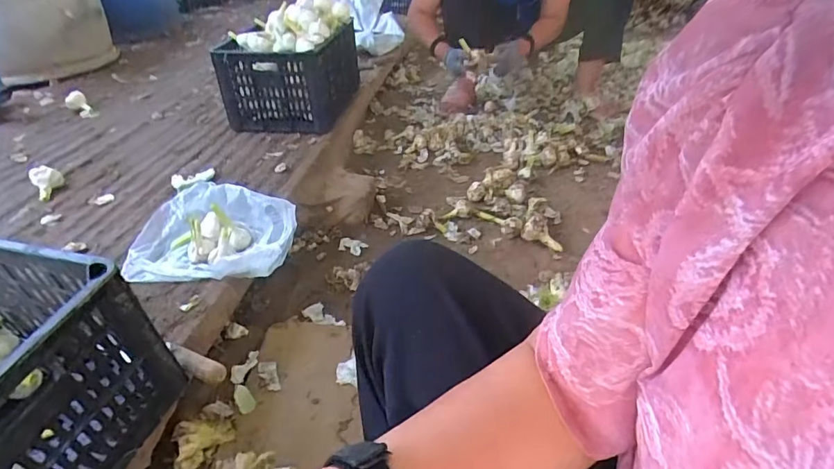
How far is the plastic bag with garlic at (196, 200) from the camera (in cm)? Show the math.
Edges: (136, 236), (296, 229)
Physical size: about 29.7 cm
Size in the image = sqrt((296 - 136)^2 + (236 - 229)^2) = 160 px
Focal length: about 460 px
Depth = focal length * physical size / size in the image = 460 * 29.7 / 160 = 85.4 cm
